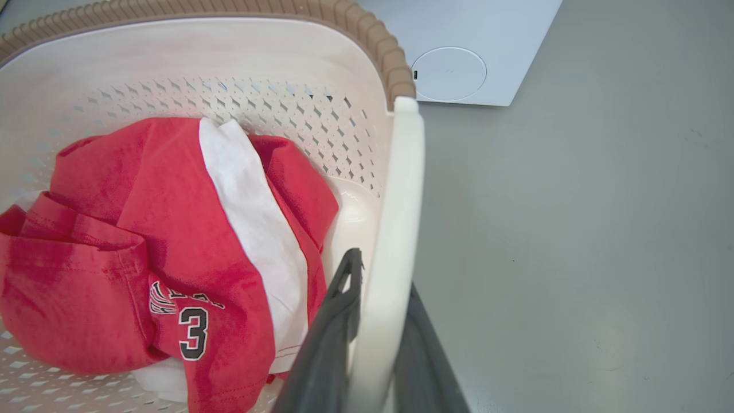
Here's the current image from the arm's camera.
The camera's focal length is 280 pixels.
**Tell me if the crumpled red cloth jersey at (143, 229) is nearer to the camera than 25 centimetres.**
Yes

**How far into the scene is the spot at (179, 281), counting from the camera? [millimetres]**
Roughly 184 millimetres.

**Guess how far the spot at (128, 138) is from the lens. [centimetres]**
Roughly 19.2 centimetres.

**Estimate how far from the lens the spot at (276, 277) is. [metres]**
Estimated at 0.170 metres.

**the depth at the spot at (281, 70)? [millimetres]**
Roughly 167 millimetres from the viewpoint.

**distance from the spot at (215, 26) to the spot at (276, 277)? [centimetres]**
My estimate is 14.7 centimetres.

